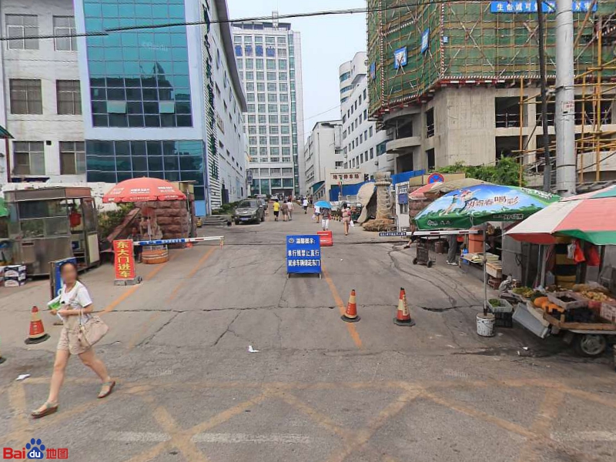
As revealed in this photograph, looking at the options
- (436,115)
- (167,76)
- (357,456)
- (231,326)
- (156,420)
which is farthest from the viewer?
(436,115)

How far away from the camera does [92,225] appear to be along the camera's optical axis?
12.2 metres

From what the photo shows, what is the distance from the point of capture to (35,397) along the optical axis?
444cm

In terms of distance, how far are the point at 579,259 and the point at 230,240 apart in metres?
15.0

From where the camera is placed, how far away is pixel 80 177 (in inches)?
1168

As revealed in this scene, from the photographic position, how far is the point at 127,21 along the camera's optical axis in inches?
1120

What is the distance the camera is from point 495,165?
108 feet

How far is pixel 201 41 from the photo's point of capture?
3061 centimetres

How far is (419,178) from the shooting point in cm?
1755

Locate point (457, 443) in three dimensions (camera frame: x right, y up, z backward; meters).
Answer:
(1.41, -2.01, -3.45)

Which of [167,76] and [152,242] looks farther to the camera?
[167,76]

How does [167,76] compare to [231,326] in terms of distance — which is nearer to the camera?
[231,326]

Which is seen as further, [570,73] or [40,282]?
[40,282]

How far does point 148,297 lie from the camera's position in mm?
8844

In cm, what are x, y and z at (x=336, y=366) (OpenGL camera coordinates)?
(41, -192, -519)

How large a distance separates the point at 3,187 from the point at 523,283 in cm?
1972

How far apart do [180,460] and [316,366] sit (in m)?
2.28

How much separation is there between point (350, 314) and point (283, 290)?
259 cm

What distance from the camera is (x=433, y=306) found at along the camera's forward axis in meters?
7.90

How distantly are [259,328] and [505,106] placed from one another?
39.6m

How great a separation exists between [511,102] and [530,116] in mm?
2343

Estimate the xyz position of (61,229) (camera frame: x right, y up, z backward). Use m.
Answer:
(-7.35, 0.06, -10.88)

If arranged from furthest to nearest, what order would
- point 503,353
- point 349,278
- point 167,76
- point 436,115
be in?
point 436,115
point 167,76
point 349,278
point 503,353
